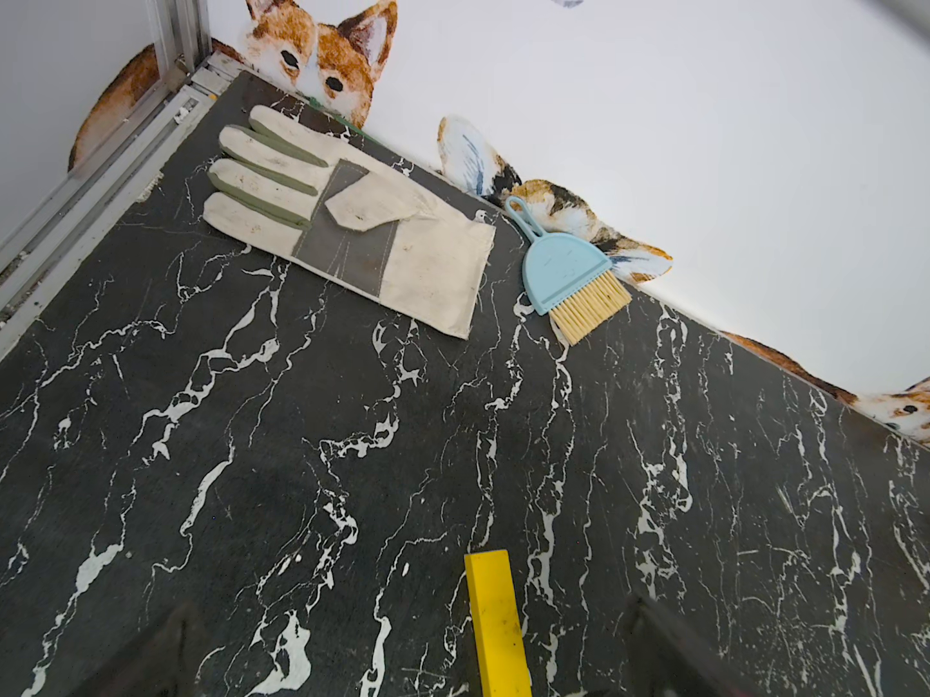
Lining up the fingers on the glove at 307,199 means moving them 9.5 centimeters to the left and 4.7 centimeters up.
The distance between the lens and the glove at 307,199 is 37.7 centimeters.
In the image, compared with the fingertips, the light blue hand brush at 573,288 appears higher.
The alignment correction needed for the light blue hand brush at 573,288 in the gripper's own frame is 16.0 centimeters to the right and 3.5 centimeters down.
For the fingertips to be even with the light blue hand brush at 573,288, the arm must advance 36.8 centimeters.
